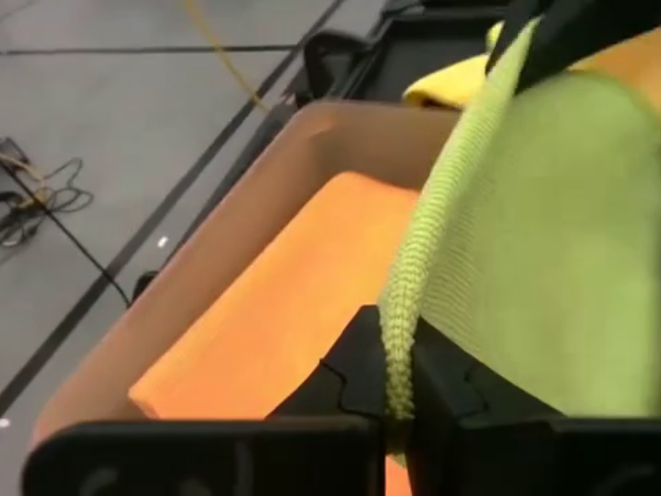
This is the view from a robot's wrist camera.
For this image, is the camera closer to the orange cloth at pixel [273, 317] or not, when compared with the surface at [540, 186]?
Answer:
No.
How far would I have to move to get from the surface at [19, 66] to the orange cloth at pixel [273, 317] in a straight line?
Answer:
375.0 centimetres.
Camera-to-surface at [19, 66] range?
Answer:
308.7 centimetres.
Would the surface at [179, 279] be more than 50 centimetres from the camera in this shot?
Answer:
No.
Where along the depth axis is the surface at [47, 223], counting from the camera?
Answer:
196.3 centimetres.
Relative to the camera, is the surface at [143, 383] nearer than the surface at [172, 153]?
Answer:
Yes.
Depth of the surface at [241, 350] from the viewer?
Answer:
23.0 centimetres.
